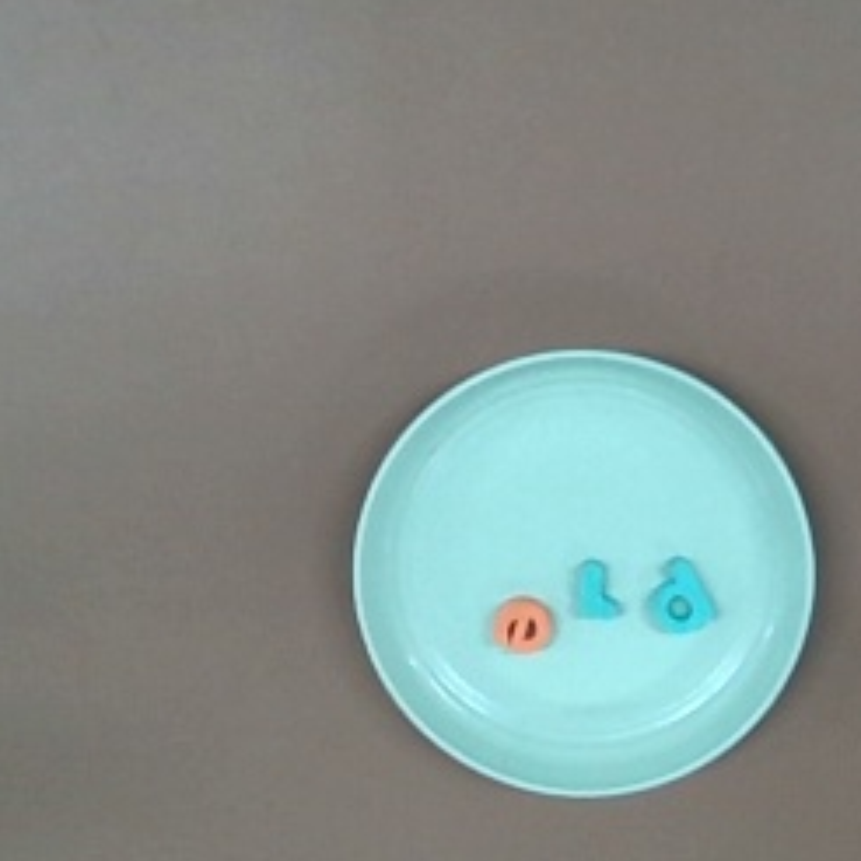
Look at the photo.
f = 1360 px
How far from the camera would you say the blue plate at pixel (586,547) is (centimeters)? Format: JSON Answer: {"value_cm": 60.3}
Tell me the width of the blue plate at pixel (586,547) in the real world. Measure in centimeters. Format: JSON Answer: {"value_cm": 19.9}
